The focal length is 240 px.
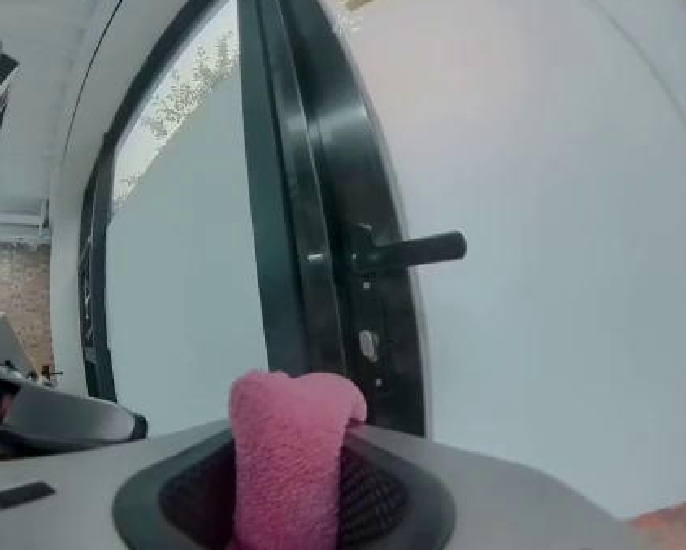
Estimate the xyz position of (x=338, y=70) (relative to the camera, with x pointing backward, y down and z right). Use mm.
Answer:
(-318, -305, 8)

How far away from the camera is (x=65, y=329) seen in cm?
122.4

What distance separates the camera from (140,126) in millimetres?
928

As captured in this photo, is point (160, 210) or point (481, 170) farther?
point (160, 210)

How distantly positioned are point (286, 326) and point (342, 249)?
11.3 cm

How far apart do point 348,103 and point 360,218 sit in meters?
0.170

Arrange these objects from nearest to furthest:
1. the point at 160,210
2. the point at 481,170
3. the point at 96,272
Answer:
1. the point at 481,170
2. the point at 160,210
3. the point at 96,272

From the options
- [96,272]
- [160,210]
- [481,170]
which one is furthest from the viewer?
[96,272]

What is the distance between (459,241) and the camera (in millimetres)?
209

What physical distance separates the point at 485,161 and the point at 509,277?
0.126 metres

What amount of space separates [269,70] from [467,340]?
0.481 m

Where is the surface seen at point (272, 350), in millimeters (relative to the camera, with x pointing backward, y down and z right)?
(-290, 95, -87)

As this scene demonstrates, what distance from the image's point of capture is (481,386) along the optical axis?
0.835 ft

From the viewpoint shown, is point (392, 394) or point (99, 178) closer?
point (392, 394)

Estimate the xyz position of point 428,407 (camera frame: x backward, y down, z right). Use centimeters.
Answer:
(-26.2, 14.8, 10.3)

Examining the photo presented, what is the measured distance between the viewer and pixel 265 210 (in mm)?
304

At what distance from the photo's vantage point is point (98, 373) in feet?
3.068

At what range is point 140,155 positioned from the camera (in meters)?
0.866

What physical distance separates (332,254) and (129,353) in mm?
1134

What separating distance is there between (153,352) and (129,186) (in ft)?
2.793

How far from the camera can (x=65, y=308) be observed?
1252 mm

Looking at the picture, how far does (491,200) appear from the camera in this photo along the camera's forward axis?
9.91 inches

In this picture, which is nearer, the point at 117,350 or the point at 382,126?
the point at 382,126
